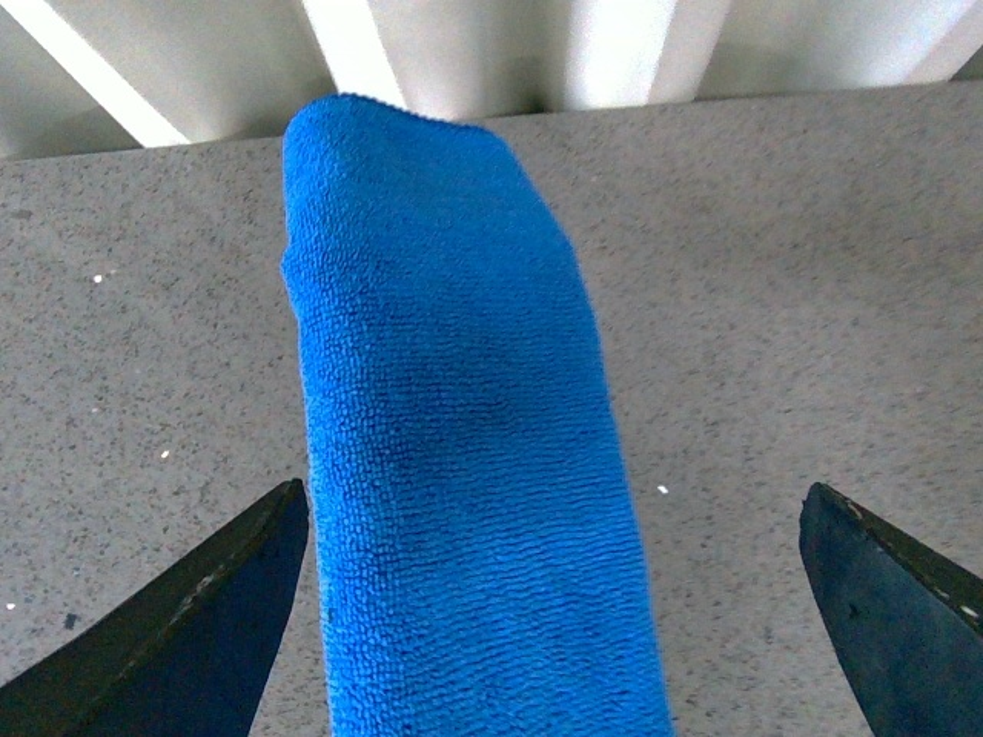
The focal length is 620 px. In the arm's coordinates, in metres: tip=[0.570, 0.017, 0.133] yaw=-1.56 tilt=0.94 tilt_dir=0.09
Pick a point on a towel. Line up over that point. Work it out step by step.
Towel: at (486, 610)
Where the gripper would land: (545, 563)
Error right in the picture ≈ -0.015 m
Error up in the picture ≈ -0.013 m
Picture right, in the arm's axes = (cos(yaw), sin(yaw)) = (cos(-1.56), sin(-1.56)) = (0.011, -1.000)
Picture up, in the arm's axes = (-sin(yaw), cos(yaw)) = (1.000, 0.011)
Move = error right * picture right + error up * picture up = -0.015 * (0.011, -1.000) + (-0.013) * (1.000, 0.011) = (-0.013, 0.015) m
Target = tip + move = (0.570, 0.017) + (-0.013, 0.015) = (0.557, 0.032) m
Length of the move = sqrt((-0.013)^2 + 0.015^2) = 0.01985 m
Lined up before the move (within 0.02 m)? 0.01985 < 0.02, so yes
